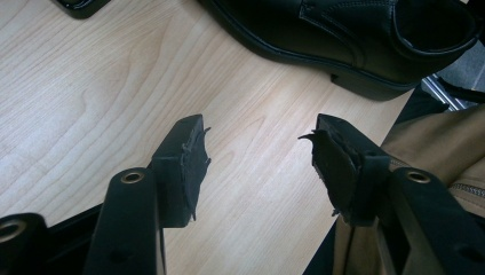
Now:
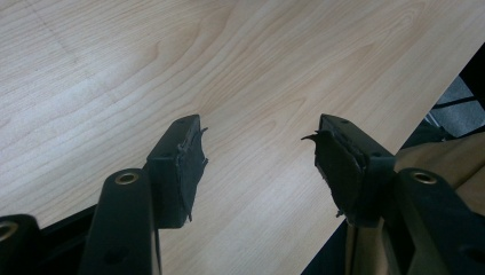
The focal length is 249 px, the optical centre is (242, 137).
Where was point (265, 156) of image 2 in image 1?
[227, 193]
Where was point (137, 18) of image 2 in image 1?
[54, 68]
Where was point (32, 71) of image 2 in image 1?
out of view
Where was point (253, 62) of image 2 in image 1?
[198, 88]
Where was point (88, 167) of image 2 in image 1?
hidden
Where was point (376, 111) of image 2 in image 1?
[348, 112]
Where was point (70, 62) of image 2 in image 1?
out of view
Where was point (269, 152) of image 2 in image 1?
[230, 188]
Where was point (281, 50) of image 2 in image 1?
[230, 67]
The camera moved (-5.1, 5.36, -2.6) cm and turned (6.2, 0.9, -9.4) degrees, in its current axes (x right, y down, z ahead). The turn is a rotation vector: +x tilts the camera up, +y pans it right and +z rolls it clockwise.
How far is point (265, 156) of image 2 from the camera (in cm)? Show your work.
Same point in image 1: (227, 193)
Lens distortion: small
With the camera's turn undone = (227, 193) rotated by (-6.2, -0.9, 9.4) degrees = (211, 218)
Parallax in y = 218 - 156 = 62 px
Pixels from centre = 218 - 137 = 81 px
Depth = (focal length * move down - pixels from centre * move ahead) / parallax = (249 * 5.36 - 81 * (-2.6)) / 62 = (1334.64 - (-210.6)) / 62 = 1545.24 / 62 = 24.9 cm
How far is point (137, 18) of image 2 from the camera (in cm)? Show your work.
Same point in image 1: (54, 68)
Lens distortion: small
With the camera's turn undone = (54, 68) rotated by (-6.2, -0.9, 9.4) degrees = (65, 66)
Parallax in x = 65 - 137 = -72 px
Pixels from centre = 65 - 242 = -177 px
Depth = (focal length * move right - pixels from centre * move ahead) / parallax = (249 * (-5.1) - (-177) * (-2.6)) / (-72) = (-1269.9 - 460.2) / (-72) = -1730.1 / (-72) = 24.0 cm
